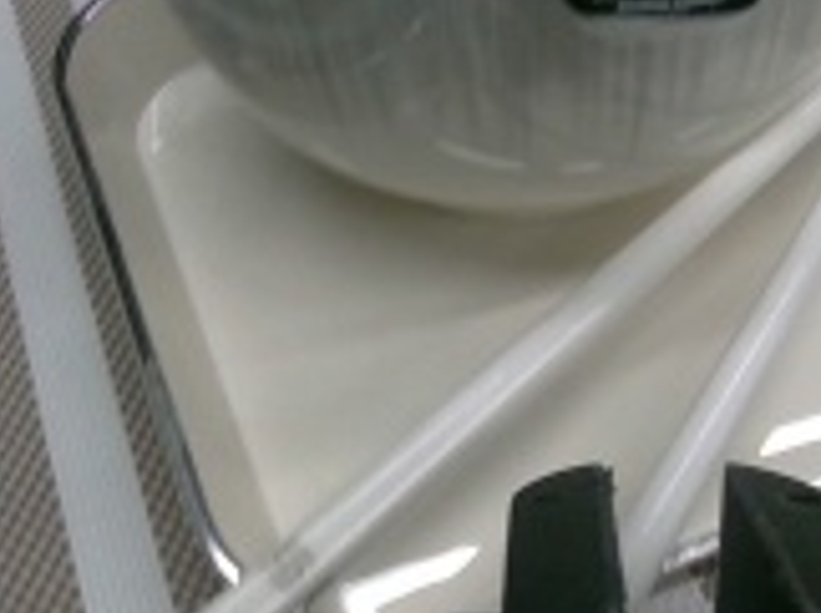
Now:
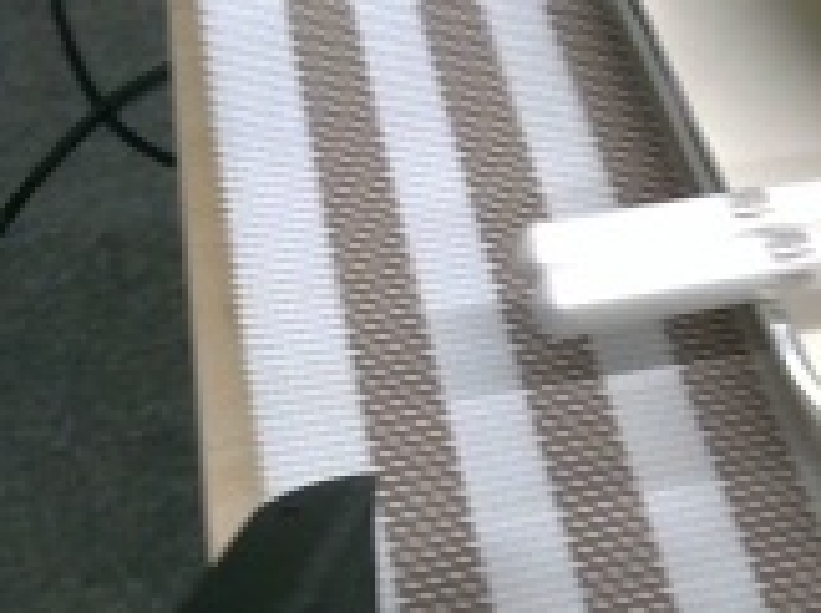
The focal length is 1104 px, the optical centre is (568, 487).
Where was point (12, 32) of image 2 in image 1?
out of view
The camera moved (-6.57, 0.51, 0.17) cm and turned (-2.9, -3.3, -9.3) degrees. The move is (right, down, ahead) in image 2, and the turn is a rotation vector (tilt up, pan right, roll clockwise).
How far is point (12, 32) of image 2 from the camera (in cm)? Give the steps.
Same point in image 1: out of view, so can't triangulate
Depth ≈ 117.8 cm
